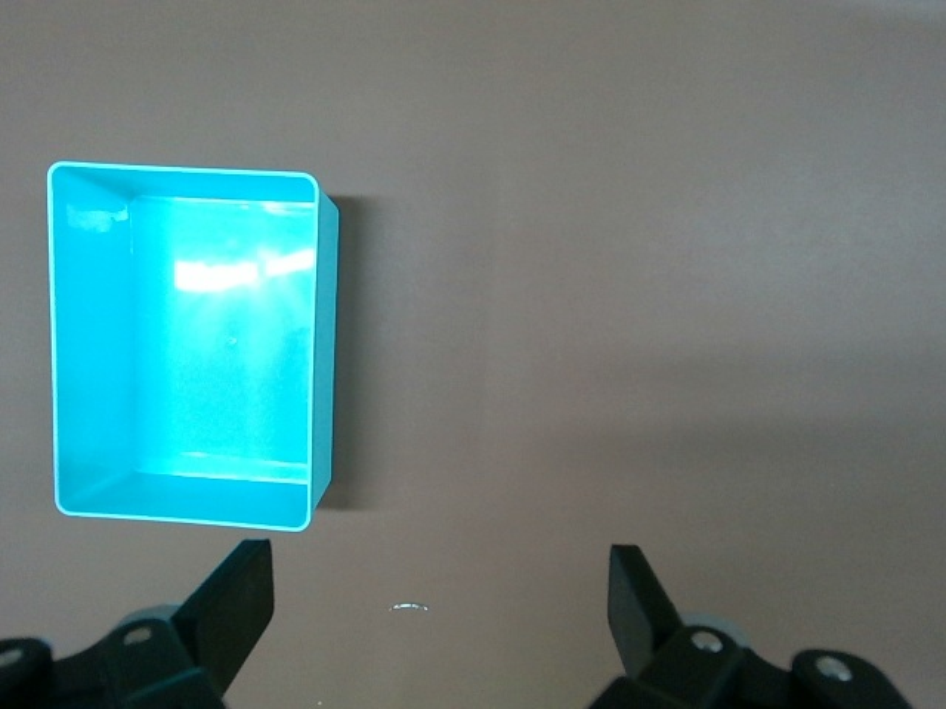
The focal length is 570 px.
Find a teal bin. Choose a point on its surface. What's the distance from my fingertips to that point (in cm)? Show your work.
Where the fingertips would meet: pixel (441, 577), depth ≈ 16.4 cm
Teal bin: pixel (185, 172), depth ≈ 49.5 cm
Ahead = object depth - fingertip depth = 49.5 - 16.4 = 33.1 cm
Right of the fingertips ≈ -24.4 cm
Down from the fingertips ≈ -22.7 cm
Total distance = √(ahead² + right² + down²) = √(33.1² + (-24.4)² + (-22.7)²) = 47.0 cm
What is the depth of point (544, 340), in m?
0.60
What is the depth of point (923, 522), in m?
0.61
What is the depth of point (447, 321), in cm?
59.9
